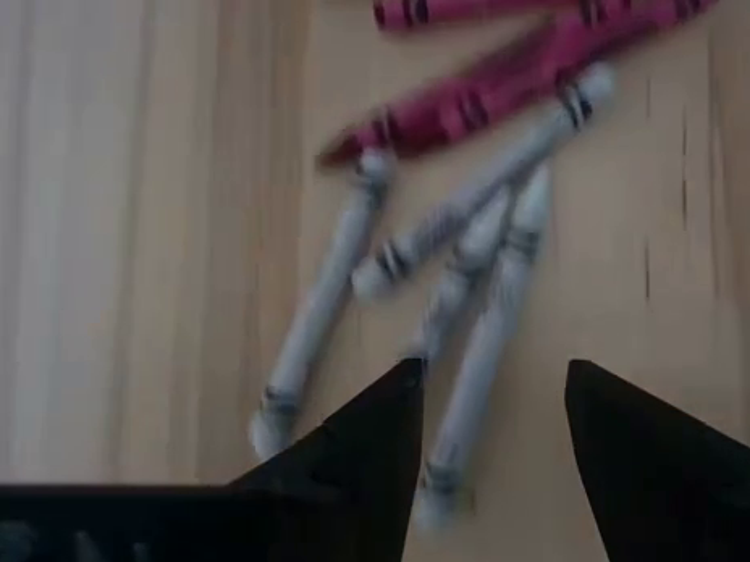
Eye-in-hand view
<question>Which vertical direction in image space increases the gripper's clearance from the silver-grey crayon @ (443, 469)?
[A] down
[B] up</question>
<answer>B</answer>
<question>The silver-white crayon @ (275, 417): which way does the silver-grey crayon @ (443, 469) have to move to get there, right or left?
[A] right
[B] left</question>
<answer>B</answer>
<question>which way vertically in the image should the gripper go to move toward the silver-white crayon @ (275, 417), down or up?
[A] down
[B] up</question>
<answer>A</answer>
